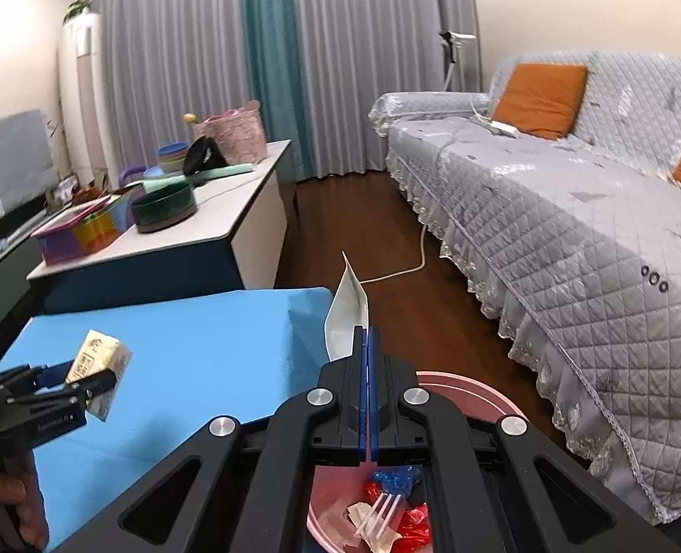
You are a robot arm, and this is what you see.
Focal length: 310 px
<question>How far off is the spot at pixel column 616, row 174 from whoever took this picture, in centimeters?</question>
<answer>about 50.8 centimeters</answer>
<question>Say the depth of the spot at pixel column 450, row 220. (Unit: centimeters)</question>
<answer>about 88.9 centimeters</answer>
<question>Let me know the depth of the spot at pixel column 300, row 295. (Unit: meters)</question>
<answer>about 0.502 meters</answer>
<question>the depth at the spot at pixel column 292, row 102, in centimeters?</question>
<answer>about 190.6 centimeters</answer>
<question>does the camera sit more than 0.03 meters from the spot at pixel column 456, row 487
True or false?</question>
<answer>true</answer>
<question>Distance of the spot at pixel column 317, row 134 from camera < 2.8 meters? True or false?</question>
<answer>true</answer>
